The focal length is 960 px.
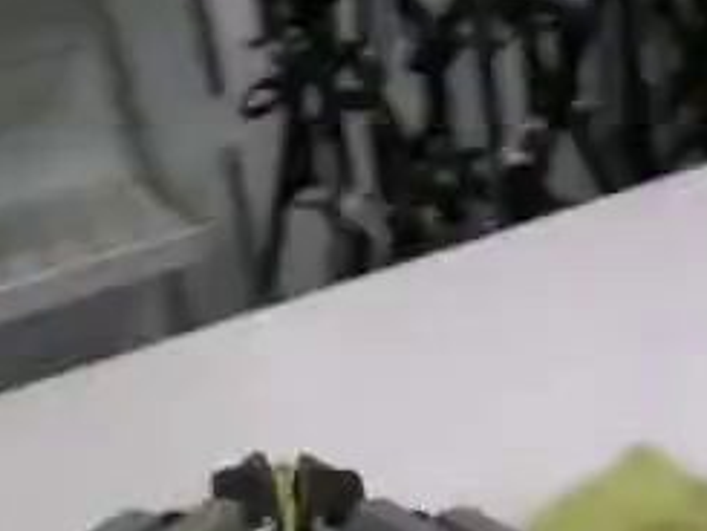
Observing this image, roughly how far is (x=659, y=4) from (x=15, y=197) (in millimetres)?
1026

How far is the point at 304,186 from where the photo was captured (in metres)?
1.41

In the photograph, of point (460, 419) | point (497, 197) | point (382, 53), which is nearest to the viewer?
point (460, 419)

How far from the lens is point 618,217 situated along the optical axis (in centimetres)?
73.8

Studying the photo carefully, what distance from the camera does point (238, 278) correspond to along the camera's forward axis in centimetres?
106.3

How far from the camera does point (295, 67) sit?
1.31 meters

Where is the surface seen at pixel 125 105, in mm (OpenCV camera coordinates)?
(-334, -234, 1358)

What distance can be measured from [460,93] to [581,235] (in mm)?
741

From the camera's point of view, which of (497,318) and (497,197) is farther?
(497,197)

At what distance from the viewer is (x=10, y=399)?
595mm

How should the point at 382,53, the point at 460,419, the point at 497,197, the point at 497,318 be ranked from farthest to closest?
the point at 497,197 → the point at 382,53 → the point at 497,318 → the point at 460,419

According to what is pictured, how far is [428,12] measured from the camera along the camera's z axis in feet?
4.31

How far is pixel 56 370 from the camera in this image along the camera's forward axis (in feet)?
4.55

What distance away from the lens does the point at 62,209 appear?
1.28 metres

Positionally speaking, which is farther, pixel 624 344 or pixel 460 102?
pixel 460 102

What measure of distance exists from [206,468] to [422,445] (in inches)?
4.29

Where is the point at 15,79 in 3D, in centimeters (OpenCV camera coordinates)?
(-48.4, -26.7, 131.1)

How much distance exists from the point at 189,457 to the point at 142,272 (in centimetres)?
59.4

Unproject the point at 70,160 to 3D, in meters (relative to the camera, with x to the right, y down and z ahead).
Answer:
(-0.420, -0.156, 1.369)

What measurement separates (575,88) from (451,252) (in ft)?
3.31

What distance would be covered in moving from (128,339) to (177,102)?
18.53 inches

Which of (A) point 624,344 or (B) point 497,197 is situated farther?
(B) point 497,197

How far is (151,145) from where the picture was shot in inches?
50.81
